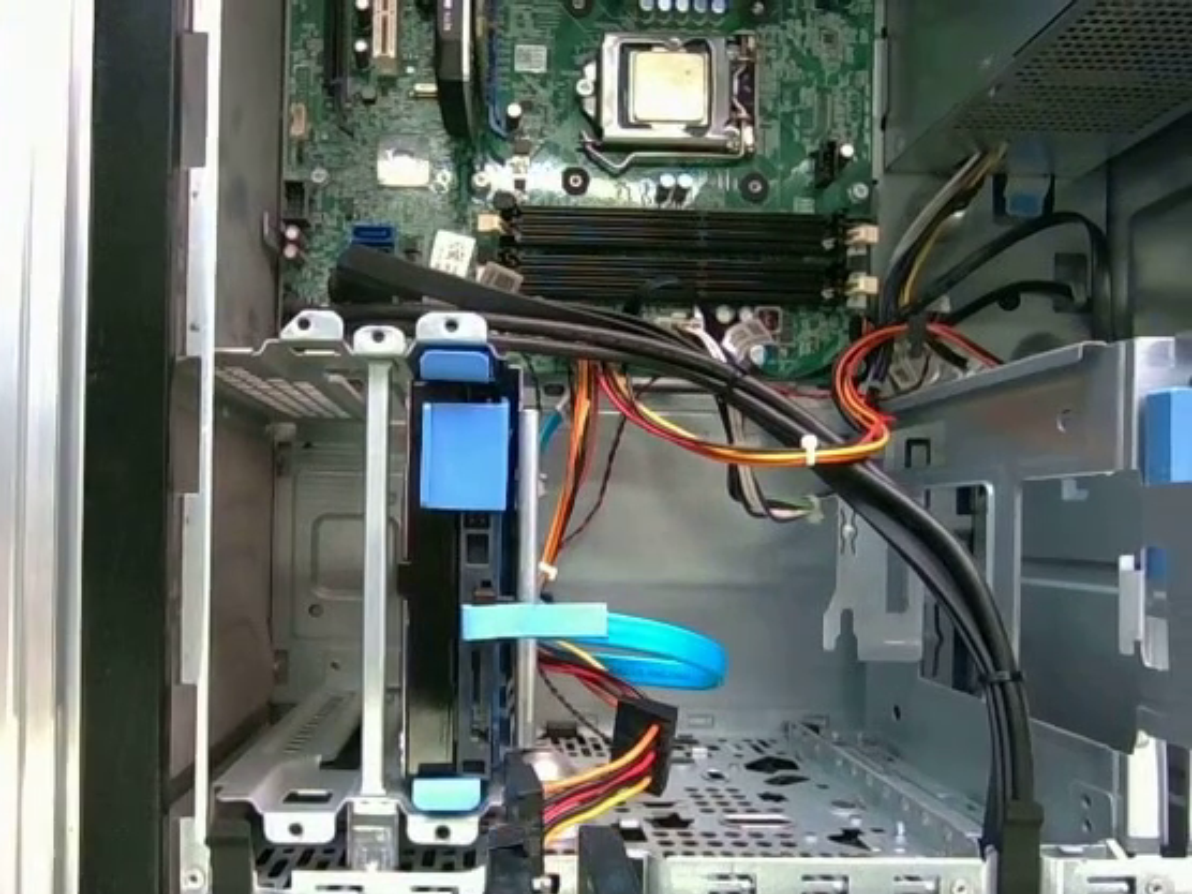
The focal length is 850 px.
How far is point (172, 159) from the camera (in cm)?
19.0
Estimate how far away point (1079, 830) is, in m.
0.22
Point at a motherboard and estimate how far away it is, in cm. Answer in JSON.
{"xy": [661, 159], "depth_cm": 35.0}
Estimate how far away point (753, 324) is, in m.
0.33
